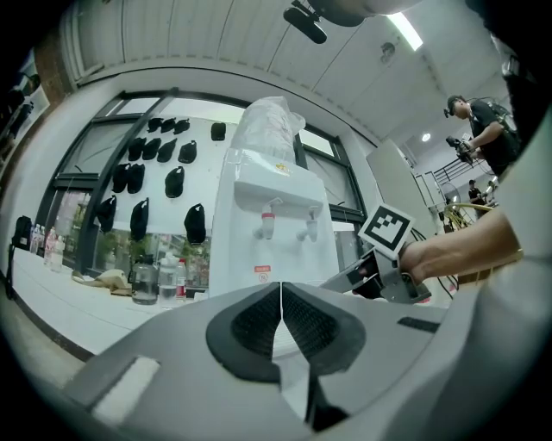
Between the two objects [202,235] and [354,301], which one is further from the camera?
[202,235]

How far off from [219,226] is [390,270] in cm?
26.6

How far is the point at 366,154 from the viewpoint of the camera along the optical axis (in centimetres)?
156.4

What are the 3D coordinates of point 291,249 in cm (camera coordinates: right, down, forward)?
(3.2, 7.0, 29.5)

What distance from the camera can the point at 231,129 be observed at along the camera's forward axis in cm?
115.5

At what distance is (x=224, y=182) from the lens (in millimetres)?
235

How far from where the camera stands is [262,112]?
451mm

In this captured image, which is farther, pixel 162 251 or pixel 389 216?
pixel 162 251

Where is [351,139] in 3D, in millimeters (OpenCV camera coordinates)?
(1139, -1253, 1681)

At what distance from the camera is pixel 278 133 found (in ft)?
1.393

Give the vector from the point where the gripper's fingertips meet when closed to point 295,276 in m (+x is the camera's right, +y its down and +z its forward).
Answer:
(0.030, 0.073, 0.163)

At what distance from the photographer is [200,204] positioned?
0.826m

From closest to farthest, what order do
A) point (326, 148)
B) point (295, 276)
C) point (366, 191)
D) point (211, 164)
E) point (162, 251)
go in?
point (295, 276), point (162, 251), point (211, 164), point (366, 191), point (326, 148)

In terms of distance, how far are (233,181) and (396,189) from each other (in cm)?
164.1

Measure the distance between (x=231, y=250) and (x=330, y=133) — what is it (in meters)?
2.482

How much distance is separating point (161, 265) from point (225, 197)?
0.486 m

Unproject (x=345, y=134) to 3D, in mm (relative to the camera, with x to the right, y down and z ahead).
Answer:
(1117, -1411, 1800)

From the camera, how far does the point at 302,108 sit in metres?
1.542

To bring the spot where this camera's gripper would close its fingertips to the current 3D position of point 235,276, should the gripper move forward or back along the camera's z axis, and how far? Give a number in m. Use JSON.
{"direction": "forward", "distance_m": 0.105}

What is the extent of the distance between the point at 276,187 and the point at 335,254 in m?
0.228

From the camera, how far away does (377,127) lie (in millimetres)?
1922

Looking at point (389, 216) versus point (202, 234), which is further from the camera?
point (202, 234)

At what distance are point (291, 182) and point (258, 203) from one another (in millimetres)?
101

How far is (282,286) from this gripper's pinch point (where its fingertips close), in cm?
0.9

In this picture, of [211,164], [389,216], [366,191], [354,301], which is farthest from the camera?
[366,191]

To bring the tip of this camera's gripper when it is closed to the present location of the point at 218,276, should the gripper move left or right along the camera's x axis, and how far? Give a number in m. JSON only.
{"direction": "left", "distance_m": 0.099}

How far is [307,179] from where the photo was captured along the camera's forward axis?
352 millimetres
